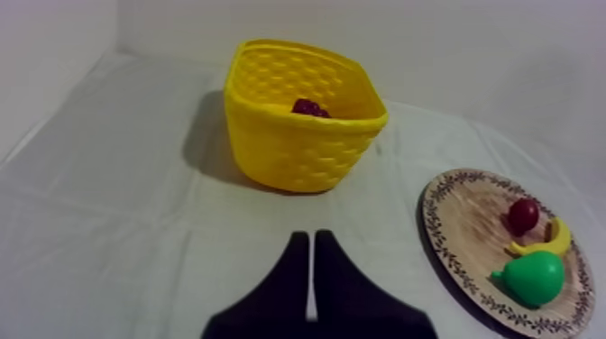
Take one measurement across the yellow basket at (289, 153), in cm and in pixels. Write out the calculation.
Actual size ~ 17.0 cm
Opposite edges: (225, 100), (374, 137)
Size in the image = sqrt((374 - 225)**2 + (137 - 100)**2) = 154 px
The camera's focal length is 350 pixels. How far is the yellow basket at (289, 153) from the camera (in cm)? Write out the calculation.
Distance = focal length * actual size / size in the image = 350 * 17.0 / 154 = 38.6 cm
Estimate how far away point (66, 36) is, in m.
0.432
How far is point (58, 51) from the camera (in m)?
0.421
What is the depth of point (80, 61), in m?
0.504
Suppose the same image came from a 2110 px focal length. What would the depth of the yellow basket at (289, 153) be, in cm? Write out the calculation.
Distance = focal length * actual size / size in the image = 2110 * 17.0 / 154 = 232.9 cm
